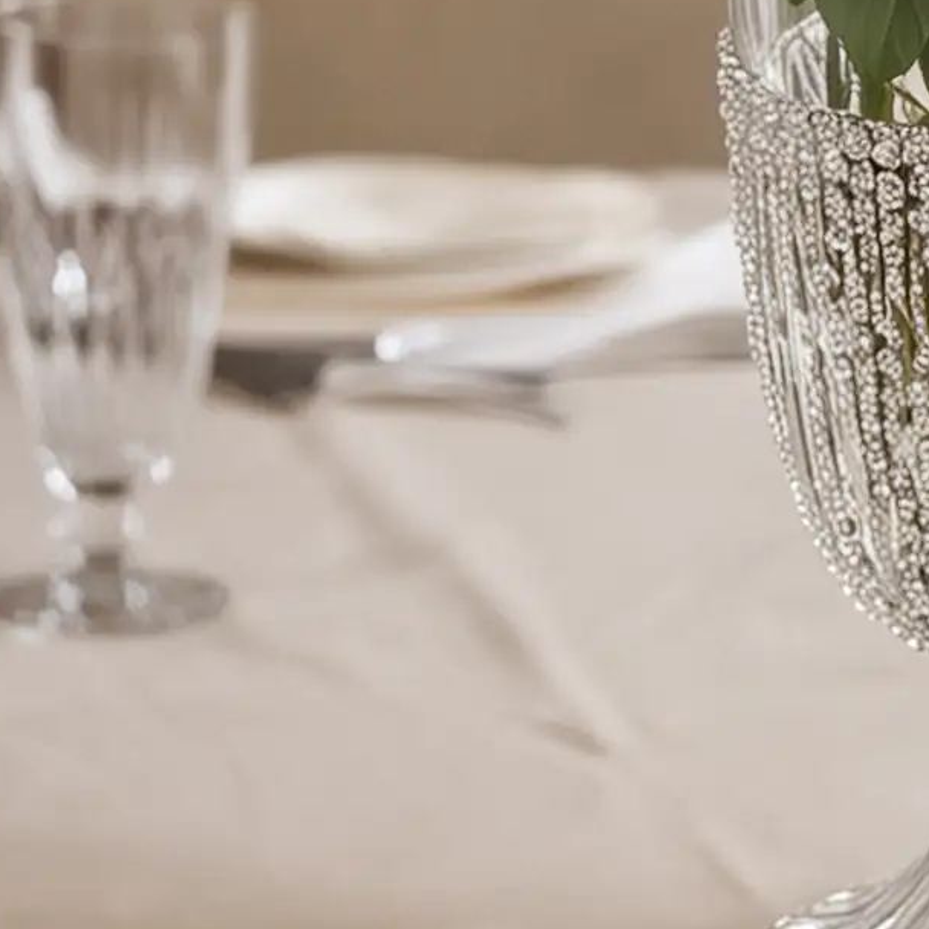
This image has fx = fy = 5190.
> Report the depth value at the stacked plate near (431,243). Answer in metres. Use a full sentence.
The stacked plate near (431,243) is at a depth of 1.8 m.
